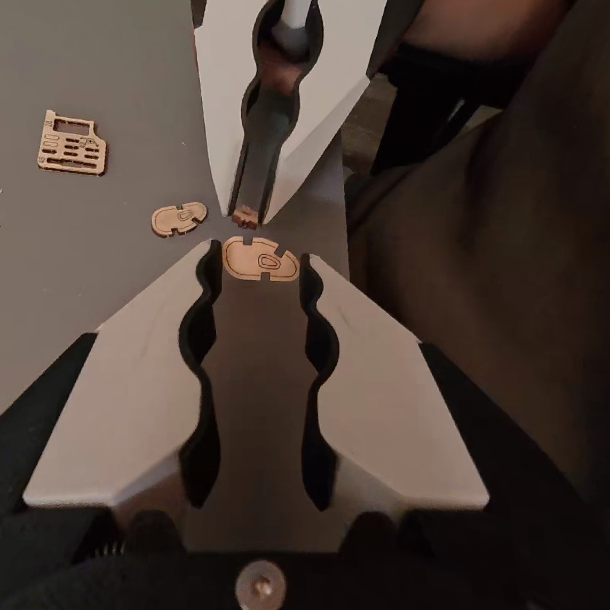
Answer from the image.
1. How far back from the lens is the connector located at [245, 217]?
15.4 cm
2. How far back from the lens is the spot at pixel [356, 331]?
9.9 cm
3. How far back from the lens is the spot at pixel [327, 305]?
10.7 cm
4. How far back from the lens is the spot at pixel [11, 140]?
18.7 cm
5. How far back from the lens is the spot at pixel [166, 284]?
10.9 cm
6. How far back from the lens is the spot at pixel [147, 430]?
7.2 cm
